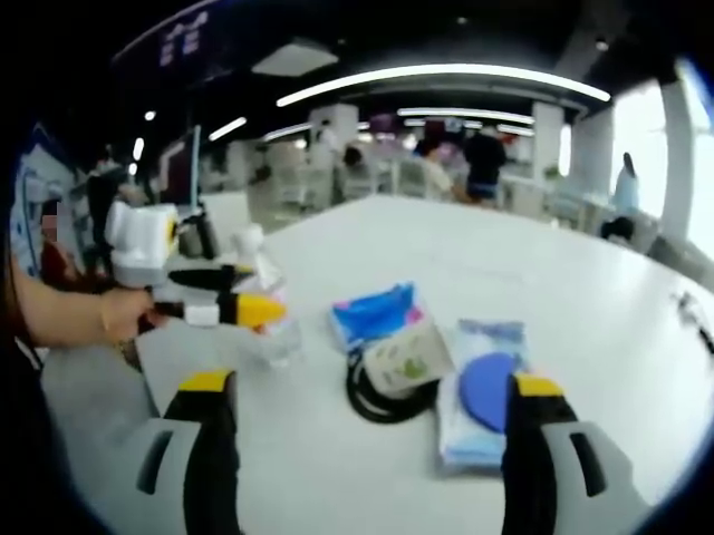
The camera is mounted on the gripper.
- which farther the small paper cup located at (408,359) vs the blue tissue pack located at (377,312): the blue tissue pack
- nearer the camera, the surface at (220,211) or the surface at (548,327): the surface at (548,327)
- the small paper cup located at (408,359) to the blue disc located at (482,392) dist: 9.8 centimetres
